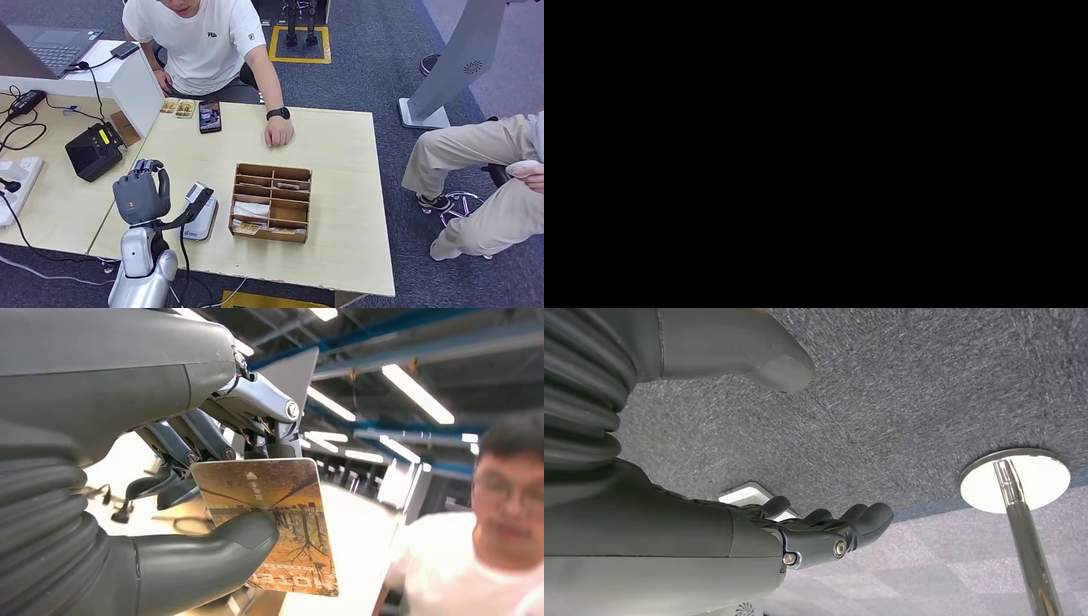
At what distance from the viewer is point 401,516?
527mm
